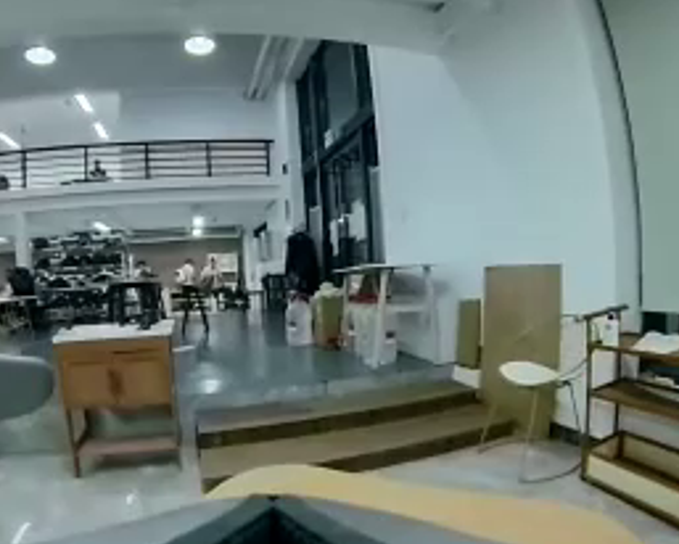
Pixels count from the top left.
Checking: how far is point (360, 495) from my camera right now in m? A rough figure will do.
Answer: Point (360, 495) is at a depth of 0.9 m.
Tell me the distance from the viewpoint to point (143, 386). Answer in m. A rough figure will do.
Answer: The picture puts point (143, 386) at a depth of 1.8 m.
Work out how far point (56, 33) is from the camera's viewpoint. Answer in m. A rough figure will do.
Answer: From the lens, point (56, 33) is about 2.0 m away.
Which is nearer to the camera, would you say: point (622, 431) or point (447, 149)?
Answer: Comparing point (622, 431) with point (447, 149), the nearer to the camera is point (622, 431).
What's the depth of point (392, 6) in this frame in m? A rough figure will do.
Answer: The camera is separated from point (392, 6) by 2.7 m.
